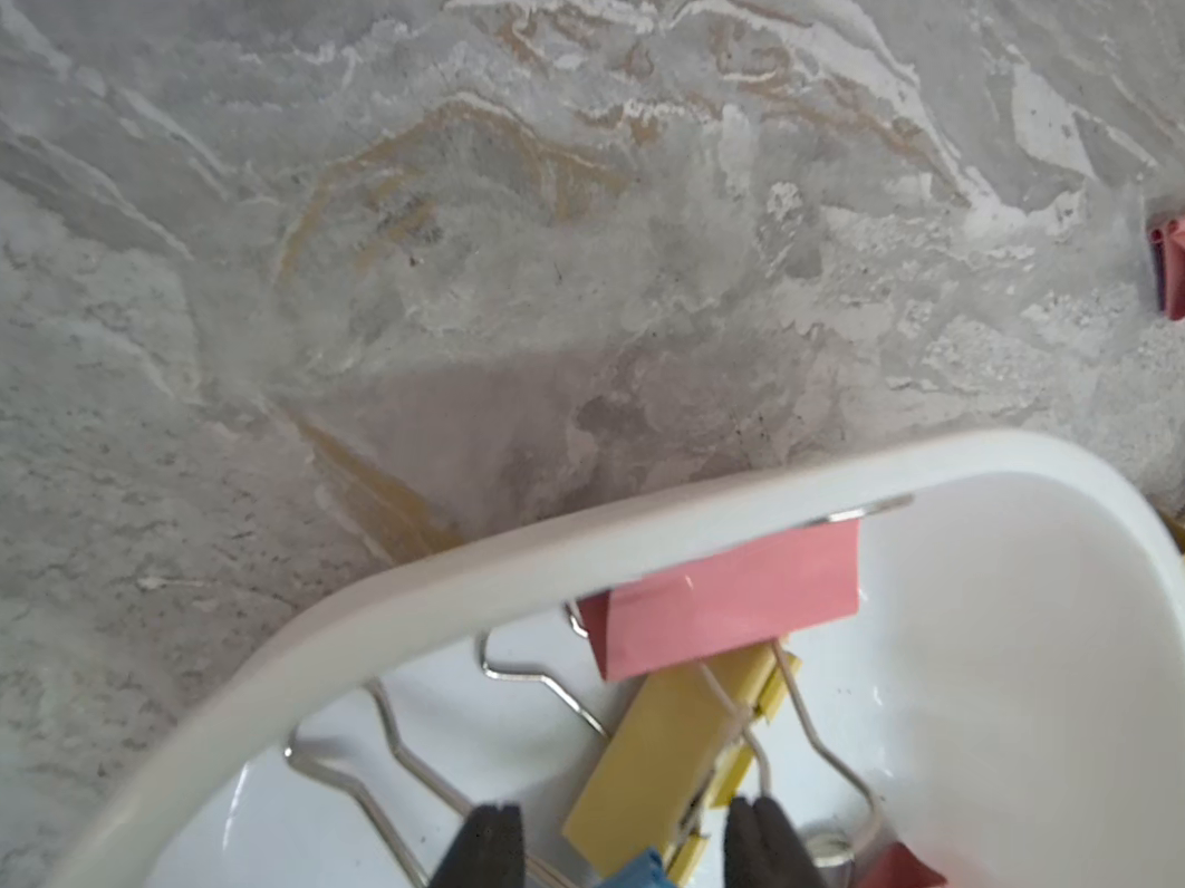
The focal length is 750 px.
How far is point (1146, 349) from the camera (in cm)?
21.1
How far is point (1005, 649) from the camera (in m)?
0.14
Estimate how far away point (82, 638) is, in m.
0.11
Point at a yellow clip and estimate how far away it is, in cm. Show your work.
Location: (667, 769)
Edge pixels: (618, 725), (736, 786)
Span in the image = √((736 - 618)² + (786 - 725)²) = 133 px
Physical span ≈ 2.3 cm
Depth = focal length · physical span / span in the image = 750 · 2.3 / 133 = 13.0 cm
